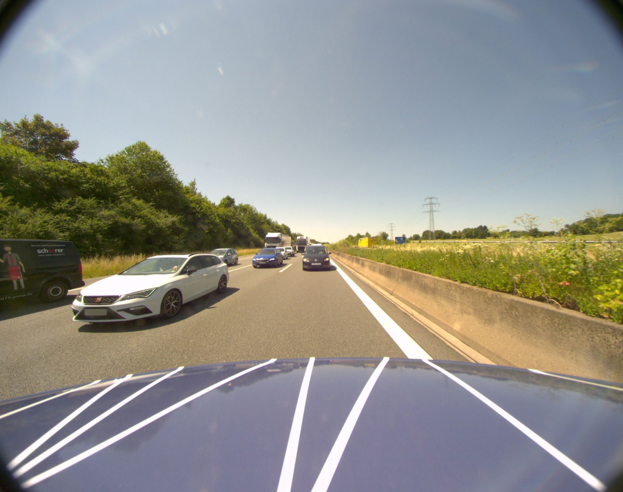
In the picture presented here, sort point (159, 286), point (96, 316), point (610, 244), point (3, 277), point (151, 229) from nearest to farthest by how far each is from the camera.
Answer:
1. point (610, 244)
2. point (96, 316)
3. point (159, 286)
4. point (3, 277)
5. point (151, 229)

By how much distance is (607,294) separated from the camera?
7.60 ft

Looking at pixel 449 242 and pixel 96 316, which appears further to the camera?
pixel 449 242

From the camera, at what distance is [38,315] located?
19.3 feet

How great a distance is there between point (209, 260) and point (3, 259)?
4859 mm

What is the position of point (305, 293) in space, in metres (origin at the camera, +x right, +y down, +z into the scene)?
(-0.25, 1.61, 7.76)

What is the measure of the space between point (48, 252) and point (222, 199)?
184ft

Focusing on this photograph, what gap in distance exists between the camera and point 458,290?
395cm

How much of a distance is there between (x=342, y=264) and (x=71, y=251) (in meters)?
16.7

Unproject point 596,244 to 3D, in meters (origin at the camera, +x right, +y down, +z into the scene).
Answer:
(3.50, -0.04, 2.70)

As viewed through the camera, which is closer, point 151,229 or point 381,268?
point 381,268

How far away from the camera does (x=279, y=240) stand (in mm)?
38407

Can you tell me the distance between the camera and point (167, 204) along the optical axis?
95.0 feet

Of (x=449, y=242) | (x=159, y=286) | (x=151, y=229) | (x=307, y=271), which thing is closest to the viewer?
(x=159, y=286)

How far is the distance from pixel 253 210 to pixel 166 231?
50575 millimetres

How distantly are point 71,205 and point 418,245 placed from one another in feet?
193

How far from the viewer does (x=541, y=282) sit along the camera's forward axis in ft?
8.71

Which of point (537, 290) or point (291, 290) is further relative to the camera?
point (291, 290)

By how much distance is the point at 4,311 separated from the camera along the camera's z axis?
6350 millimetres

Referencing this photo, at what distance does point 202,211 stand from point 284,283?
29088 millimetres

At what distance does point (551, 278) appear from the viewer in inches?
113

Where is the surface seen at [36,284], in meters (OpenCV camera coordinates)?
(-7.88, 1.04, 6.25)

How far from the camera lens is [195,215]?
32647 mm
